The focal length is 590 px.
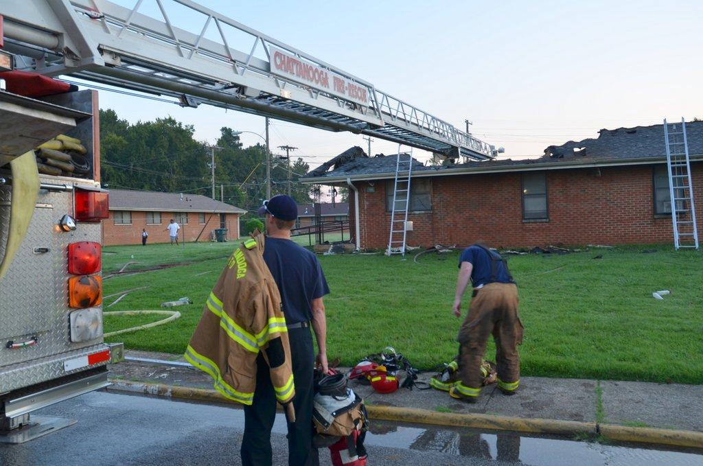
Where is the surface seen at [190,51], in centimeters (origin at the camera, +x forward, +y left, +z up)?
(1034, 284, 320)

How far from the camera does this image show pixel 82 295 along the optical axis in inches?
156

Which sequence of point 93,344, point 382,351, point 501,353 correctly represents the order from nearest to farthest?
1. point 93,344
2. point 501,353
3. point 382,351

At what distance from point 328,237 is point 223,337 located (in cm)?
4277

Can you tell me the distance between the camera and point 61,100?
414cm

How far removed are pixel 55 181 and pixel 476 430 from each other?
3.74 m

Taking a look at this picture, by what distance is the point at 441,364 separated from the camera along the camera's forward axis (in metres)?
6.35

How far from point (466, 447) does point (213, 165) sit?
203 feet

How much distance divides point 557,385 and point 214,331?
12.3 feet

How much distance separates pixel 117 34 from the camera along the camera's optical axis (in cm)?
884

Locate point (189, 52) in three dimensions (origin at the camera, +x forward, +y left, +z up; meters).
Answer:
(10.36, 2.87, 3.19)

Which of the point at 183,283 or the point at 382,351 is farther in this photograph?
the point at 183,283

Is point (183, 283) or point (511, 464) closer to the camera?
point (511, 464)

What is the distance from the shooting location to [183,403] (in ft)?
19.2

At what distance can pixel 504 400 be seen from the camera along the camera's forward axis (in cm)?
538

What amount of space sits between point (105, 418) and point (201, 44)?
7329mm

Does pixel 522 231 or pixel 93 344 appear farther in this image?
pixel 522 231

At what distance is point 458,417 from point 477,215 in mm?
14321

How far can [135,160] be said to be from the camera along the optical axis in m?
69.9

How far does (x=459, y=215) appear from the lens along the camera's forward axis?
749 inches

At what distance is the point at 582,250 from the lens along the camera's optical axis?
54.9 feet

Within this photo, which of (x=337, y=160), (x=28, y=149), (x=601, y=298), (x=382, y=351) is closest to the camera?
(x=28, y=149)

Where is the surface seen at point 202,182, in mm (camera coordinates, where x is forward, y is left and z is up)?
(77062, 19623, 6586)
